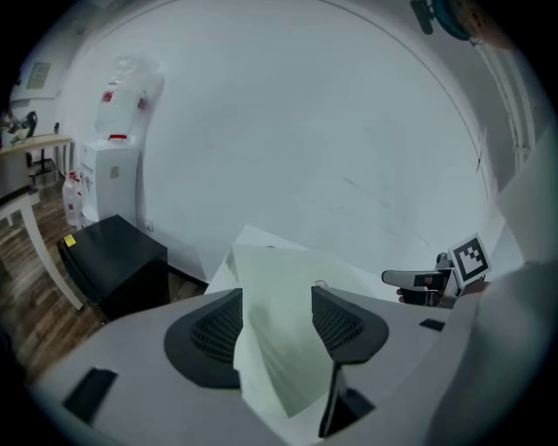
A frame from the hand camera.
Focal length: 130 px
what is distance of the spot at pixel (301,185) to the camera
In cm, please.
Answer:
approximately 58.6 cm
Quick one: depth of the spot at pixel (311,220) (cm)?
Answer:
approximately 65.2 cm
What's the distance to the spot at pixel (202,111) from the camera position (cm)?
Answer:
approximately 45.0 cm
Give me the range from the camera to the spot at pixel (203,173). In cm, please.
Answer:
approximately 56.8 cm
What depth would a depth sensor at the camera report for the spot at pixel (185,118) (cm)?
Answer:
approximately 45.8 cm
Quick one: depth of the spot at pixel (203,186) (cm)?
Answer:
approximately 59.3 cm
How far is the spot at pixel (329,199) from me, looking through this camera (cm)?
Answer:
approximately 60.8 cm
